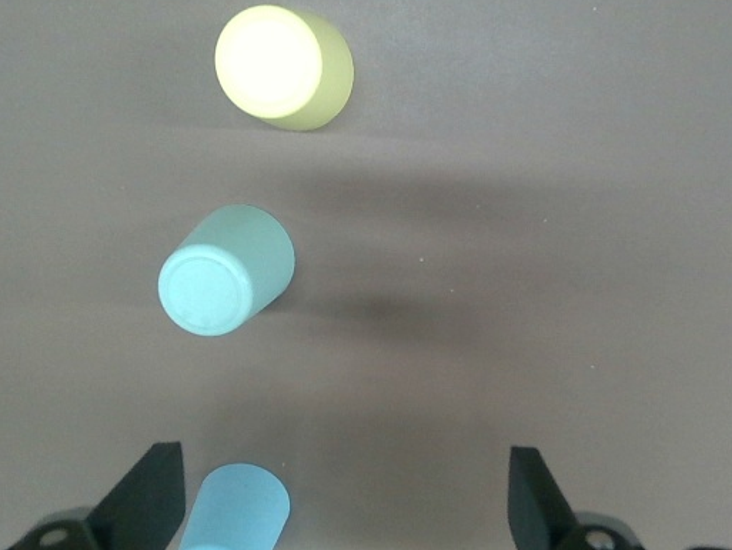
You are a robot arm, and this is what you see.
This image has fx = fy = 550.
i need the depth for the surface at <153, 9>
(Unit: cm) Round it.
36 cm or so.
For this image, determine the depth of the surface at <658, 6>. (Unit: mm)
That's 336 mm.
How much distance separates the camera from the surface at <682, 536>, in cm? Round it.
About 45 cm.
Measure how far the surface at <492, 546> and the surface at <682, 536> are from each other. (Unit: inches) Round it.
~6 in
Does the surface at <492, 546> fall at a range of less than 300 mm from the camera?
No
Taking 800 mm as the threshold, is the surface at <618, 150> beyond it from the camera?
No
